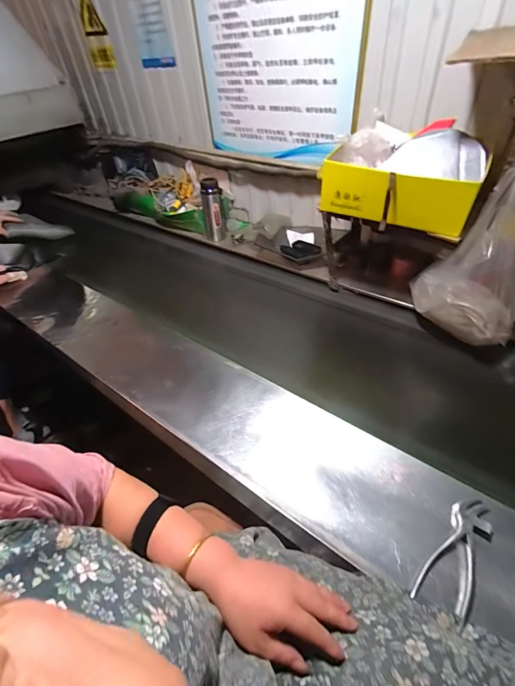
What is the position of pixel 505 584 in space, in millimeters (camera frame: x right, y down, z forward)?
(363, 354, 471)

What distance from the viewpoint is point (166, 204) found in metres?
1.458

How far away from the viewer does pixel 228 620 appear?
348mm

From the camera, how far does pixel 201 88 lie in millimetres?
1276

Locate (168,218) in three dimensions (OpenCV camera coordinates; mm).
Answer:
(-381, -532, 1375)

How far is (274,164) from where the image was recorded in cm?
118.7

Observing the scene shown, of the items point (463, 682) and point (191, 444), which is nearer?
point (463, 682)

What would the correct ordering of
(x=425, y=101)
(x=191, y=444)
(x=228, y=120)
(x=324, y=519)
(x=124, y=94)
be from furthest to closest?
(x=124, y=94) > (x=228, y=120) > (x=425, y=101) > (x=191, y=444) > (x=324, y=519)

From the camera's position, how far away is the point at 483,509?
52.9cm

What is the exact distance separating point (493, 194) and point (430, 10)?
1.586ft

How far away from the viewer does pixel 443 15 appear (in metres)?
0.727

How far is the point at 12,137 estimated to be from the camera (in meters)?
1.320

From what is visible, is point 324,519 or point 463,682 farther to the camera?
point 324,519

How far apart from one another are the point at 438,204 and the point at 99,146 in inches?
67.00

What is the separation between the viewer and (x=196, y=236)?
4.495ft

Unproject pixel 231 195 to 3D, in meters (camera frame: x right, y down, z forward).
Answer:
(-0.113, -0.640, 1.391)

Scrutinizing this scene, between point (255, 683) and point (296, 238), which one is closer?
point (255, 683)

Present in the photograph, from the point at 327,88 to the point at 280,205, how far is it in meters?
0.419

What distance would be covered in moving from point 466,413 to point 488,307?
24.4 cm

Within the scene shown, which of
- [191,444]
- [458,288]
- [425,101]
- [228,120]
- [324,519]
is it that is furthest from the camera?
[228,120]

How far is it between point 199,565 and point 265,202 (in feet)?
4.267

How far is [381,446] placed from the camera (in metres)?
0.617

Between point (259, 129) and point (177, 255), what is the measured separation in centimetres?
56.2
